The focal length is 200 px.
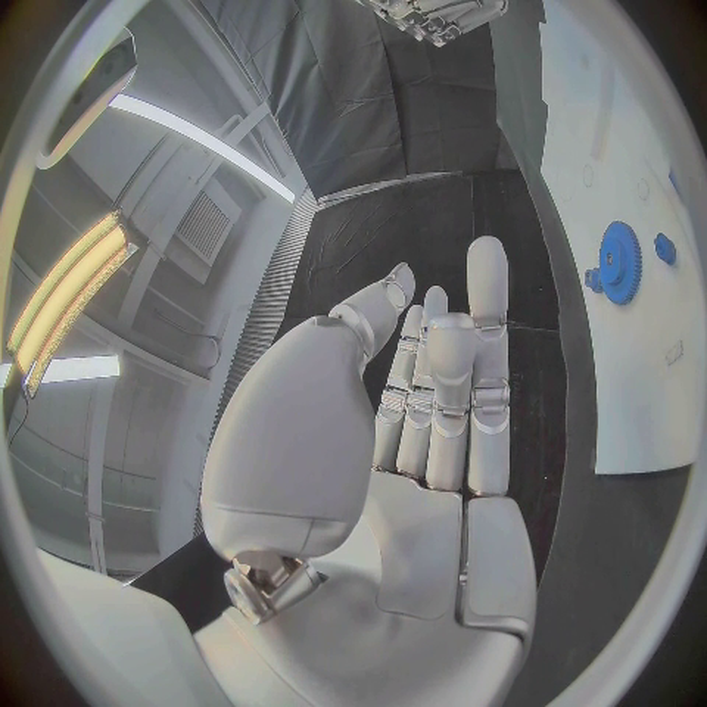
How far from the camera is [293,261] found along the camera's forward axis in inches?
49.21

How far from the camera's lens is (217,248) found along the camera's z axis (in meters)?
1.466

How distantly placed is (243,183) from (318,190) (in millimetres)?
1092

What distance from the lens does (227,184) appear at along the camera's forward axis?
4.521 ft

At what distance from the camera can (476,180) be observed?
78.5cm

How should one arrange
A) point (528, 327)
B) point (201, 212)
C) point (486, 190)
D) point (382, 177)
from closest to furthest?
point (528, 327)
point (486, 190)
point (382, 177)
point (201, 212)

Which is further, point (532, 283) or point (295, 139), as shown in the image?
point (295, 139)

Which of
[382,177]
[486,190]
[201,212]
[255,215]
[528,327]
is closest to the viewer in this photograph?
[528,327]

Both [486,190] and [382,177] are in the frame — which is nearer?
[486,190]

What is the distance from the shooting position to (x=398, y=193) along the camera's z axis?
954 millimetres

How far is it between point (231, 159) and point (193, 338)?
1191 mm

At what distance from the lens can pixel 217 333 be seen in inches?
60.01

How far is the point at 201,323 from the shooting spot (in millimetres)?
1438

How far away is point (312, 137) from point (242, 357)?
4.027ft

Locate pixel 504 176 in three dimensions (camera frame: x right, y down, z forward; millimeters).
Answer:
(779, -761, 725)

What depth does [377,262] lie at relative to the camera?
88.6cm

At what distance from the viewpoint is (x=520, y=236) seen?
25.33 inches

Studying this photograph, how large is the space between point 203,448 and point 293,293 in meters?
1.351

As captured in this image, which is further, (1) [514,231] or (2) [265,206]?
(2) [265,206]

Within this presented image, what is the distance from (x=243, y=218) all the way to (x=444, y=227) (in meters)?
1.828

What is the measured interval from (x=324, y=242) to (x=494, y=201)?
930 millimetres

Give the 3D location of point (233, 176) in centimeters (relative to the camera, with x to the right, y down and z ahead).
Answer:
(-118.4, -137.8, 140.7)

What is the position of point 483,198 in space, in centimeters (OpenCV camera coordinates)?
(61.7, -61.5, 74.7)
